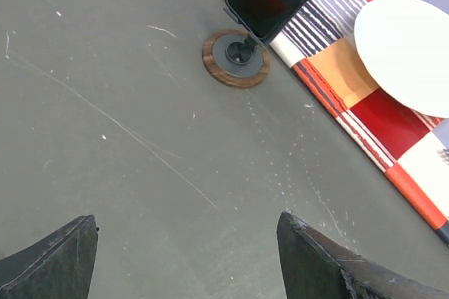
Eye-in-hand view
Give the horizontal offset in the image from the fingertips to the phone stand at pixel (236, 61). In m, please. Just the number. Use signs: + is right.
0.066
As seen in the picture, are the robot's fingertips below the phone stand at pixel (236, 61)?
yes
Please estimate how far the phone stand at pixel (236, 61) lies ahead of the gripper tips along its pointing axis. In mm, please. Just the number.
365
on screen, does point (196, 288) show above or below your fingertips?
below
